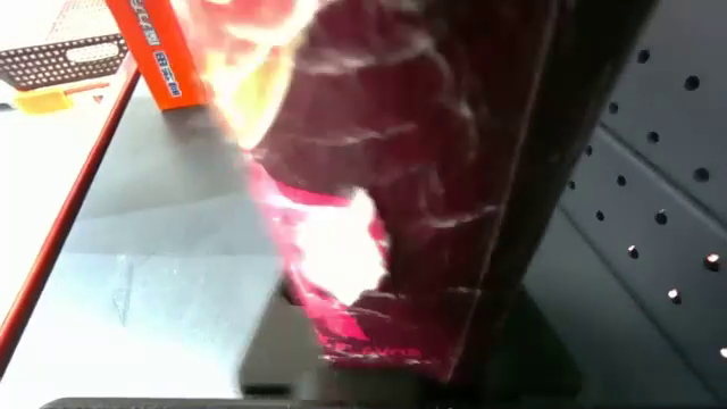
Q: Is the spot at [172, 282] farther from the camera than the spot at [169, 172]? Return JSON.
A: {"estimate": false}
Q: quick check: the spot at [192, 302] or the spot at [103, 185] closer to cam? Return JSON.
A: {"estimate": "spot at [192, 302]"}
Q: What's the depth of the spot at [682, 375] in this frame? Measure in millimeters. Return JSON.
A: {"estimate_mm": 156}
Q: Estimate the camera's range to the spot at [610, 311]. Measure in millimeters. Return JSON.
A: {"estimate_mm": 179}
